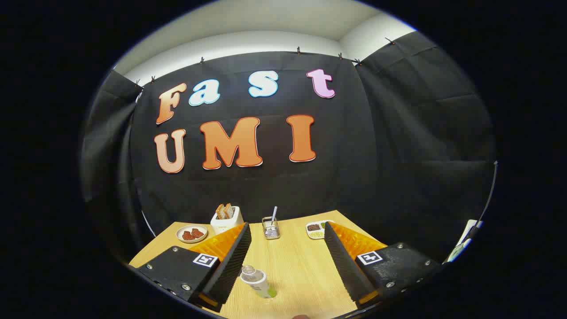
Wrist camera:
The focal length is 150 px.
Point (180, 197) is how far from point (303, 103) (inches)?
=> 41.8 inches.
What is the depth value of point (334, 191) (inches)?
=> 34.1 inches.
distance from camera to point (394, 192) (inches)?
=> 29.3 inches.
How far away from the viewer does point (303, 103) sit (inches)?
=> 32.4 inches.
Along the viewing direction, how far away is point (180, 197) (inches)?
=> 29.9 inches.
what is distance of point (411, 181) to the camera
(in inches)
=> 24.9 inches.
